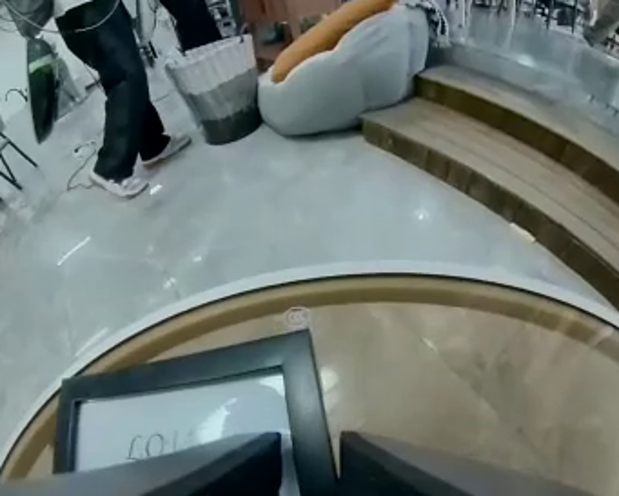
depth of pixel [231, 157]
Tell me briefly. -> In camera coordinates, pixel [231, 157] has a depth of 118.2 cm.
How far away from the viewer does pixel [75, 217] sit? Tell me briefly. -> The picture puts pixel [75, 217] at a depth of 117.8 cm.
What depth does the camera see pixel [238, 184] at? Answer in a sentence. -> Relative to the camera, pixel [238, 184] sits at a depth of 103.3 cm.
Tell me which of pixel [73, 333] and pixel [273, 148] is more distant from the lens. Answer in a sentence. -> When pixel [73, 333] and pixel [273, 148] are compared by camera distance, the farther is pixel [273, 148].
